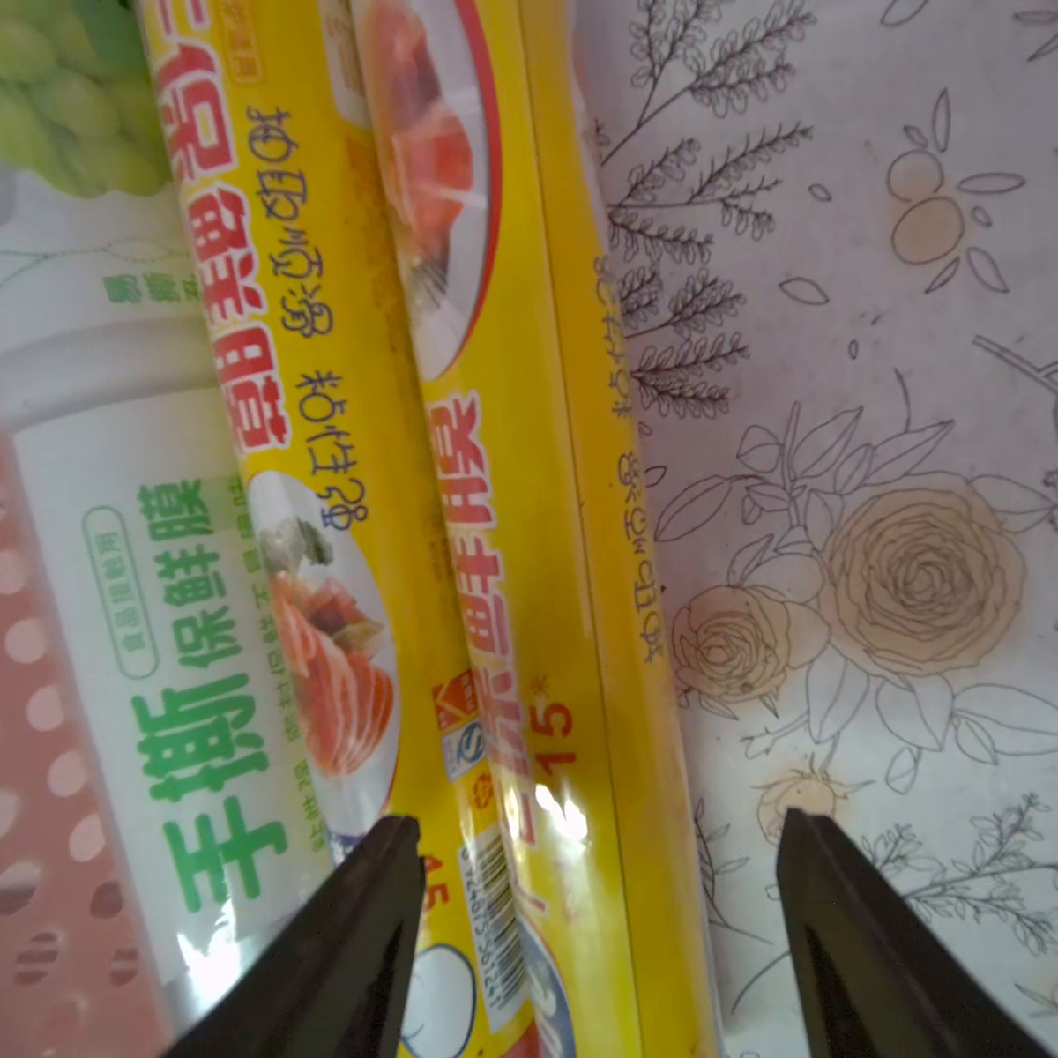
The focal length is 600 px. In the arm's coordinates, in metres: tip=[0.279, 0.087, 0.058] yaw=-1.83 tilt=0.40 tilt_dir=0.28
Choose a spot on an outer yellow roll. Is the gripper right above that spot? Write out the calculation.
Outer yellow roll: at (538, 503)
Spot straight below the gripper: (614, 806)
Offset right in the picture ~ -0.013 m
Offset up in the picture ~ 0.052 m
Picture right, in the arm's axes = (cos(yaw), sin(yaw)) = (cos(-1.83), sin(-1.83)) = (-0.256, -0.967)
Picture up, in the arm's axes = (-sin(yaw), cos(yaw)) = (0.967, -0.256)
Move = offset right * picture right + offset up * picture up = -0.013 * (-0.256, -0.967) + 0.052 * (0.967, -0.256) = (0.054, -0.001) m
Target = tip + move = (0.279, 0.087) + (0.054, -0.001) = (0.333, 0.086) m
Distance to move = sqrt(0.054**2 + (-0.001)**2) = 0.054 m
Lined up (within 0.02 m)? 0.054 >= 0.02, so no
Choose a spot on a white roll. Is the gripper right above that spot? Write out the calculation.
White roll: at (126, 459)
Spot straight below the gripper: (614, 806)
Offset right in the picture ~ -0.094 m
Offset up in the picture ~ 0.059 m
Picture right, in the arm's axes = (cos(yaw), sin(yaw)) = (cos(-1.83), sin(-1.83)) = (-0.256, -0.967)
Picture up, in the arm's axes = (-sin(yaw), cos(yaw)) = (0.967, -0.256)
Move = offset right * picture right + offset up * picture up = -0.094 * (-0.256, -0.967) + 0.059 * (0.967, -0.256) = (0.081, 0.076) m
Target = tip + move = (0.279, 0.087) + (0.081, 0.076) = (0.360, 0.163) m
Distance to move = sqrt(0.081**2 + 0.076**2) = 0.111 m
Lined up (within 0.02 m)? 0.111 >= 0.02, so no
